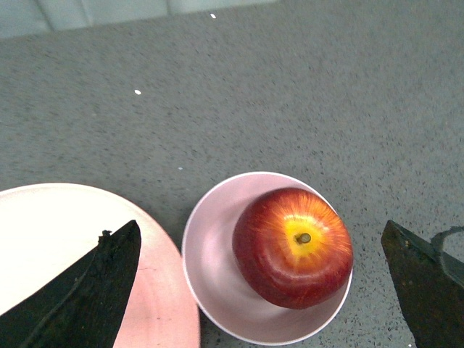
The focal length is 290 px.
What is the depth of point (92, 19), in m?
0.373
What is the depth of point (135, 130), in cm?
30.2
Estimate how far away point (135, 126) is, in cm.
30.4
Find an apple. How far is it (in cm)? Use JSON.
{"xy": [292, 246], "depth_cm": 17.9}
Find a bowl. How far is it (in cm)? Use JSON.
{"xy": [221, 291], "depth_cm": 22.0}
